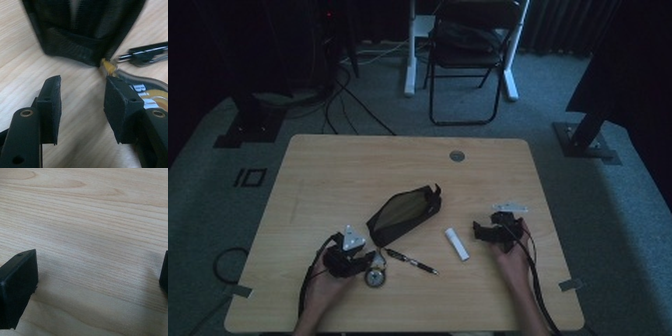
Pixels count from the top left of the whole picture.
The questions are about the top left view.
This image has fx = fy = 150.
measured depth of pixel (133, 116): 7.1 cm
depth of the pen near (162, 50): 12.6 cm
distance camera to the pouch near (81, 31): 9.5 cm
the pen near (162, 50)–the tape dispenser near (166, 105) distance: 5.6 cm
